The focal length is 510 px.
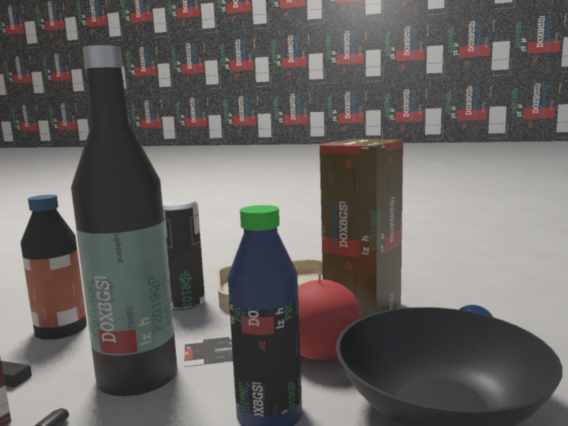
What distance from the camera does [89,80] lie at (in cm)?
42.3

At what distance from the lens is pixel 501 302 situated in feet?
2.05

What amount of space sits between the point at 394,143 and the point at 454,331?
212 millimetres

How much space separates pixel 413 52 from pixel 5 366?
2.58 m

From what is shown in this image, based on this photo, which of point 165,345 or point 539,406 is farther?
point 165,345

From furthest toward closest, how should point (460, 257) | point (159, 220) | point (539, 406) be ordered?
point (460, 257), point (159, 220), point (539, 406)

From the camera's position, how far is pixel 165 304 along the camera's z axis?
18.28 inches

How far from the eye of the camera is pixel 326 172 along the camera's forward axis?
1.865 ft

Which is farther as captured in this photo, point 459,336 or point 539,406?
point 459,336

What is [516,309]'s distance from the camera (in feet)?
1.99

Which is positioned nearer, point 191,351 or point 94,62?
point 94,62

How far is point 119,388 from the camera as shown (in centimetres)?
45.3

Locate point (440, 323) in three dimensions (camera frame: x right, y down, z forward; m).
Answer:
(0.149, 0.105, 0.486)

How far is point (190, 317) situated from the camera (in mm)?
617

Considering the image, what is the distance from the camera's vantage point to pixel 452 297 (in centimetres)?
64.7

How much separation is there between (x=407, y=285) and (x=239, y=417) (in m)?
0.36

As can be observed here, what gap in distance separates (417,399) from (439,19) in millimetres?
2554

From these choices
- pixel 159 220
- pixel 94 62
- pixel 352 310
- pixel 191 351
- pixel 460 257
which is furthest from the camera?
pixel 460 257

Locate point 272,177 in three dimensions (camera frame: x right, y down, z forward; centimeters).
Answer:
(-3.7, -11.8, 171.4)

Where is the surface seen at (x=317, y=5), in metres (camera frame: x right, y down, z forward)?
(0.179, -1.126, 2.767)

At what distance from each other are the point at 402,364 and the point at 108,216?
29.2 centimetres

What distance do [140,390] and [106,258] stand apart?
0.12 meters

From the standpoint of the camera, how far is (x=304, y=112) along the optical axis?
9.566 ft
